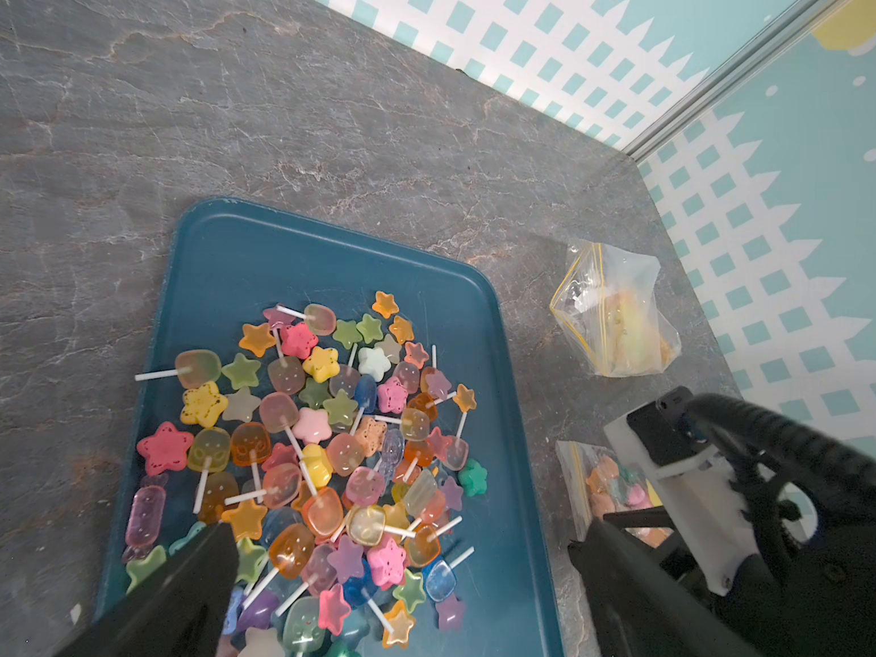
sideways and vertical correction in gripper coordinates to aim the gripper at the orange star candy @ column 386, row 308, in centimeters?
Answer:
1.4 cm left; 3.3 cm down.
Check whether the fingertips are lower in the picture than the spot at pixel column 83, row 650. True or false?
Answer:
False.
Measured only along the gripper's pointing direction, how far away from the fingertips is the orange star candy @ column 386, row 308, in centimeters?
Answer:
21.1 cm.
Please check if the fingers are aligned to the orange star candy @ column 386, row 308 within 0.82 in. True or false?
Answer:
False.
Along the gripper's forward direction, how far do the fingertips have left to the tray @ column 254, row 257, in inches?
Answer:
7.7 in.
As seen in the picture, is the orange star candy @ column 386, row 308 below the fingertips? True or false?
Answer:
False.
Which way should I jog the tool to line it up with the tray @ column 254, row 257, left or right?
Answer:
Left.
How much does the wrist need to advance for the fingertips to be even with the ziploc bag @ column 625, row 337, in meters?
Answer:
0.334 m.
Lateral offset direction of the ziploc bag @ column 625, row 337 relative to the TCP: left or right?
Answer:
Right.
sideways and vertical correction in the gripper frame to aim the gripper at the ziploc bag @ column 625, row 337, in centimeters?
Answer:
25.9 cm right; 12.2 cm down.
